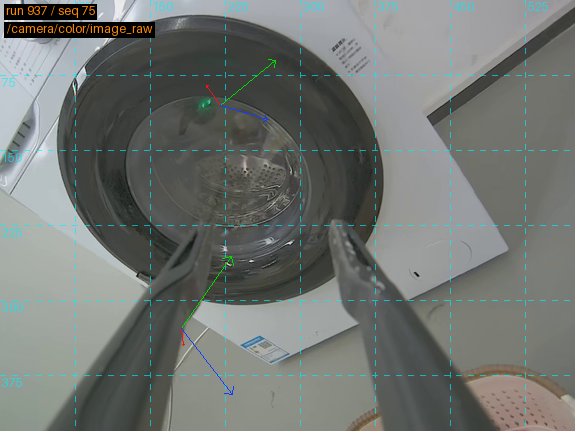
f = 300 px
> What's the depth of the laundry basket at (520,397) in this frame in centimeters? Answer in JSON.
{"answer_cm": 36.9}
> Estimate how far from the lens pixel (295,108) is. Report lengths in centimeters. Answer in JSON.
{"answer_cm": 38.0}
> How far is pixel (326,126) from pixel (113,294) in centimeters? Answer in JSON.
{"answer_cm": 138.6}
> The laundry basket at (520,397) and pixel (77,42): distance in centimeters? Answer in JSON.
{"answer_cm": 76.1}
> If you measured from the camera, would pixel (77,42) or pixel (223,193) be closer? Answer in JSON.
{"answer": "pixel (77,42)"}
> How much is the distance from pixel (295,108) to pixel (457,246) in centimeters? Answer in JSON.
{"answer_cm": 42.0}
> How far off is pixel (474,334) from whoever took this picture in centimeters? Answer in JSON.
{"answer_cm": 55.6}
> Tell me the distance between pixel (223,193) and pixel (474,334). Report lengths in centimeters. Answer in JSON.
{"answer_cm": 53.2}
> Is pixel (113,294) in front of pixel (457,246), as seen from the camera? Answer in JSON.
{"answer": false}
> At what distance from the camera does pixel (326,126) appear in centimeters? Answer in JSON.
{"answer_cm": 38.9}
